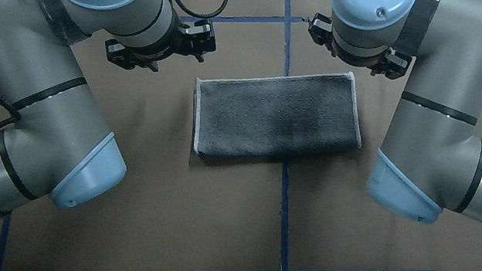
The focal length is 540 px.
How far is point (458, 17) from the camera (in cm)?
49.0
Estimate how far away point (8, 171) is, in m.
0.488
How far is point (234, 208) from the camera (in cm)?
78.8
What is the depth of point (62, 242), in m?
0.767
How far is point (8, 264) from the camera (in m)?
0.759
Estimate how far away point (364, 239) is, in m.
0.772
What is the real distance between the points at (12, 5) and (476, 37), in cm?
41.9
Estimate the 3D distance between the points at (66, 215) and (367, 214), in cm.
43.6
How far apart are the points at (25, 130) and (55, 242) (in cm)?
33.6
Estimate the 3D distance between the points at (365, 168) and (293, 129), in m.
0.123
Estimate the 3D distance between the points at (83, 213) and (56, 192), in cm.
30.4
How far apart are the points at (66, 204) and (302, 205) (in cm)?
36.4
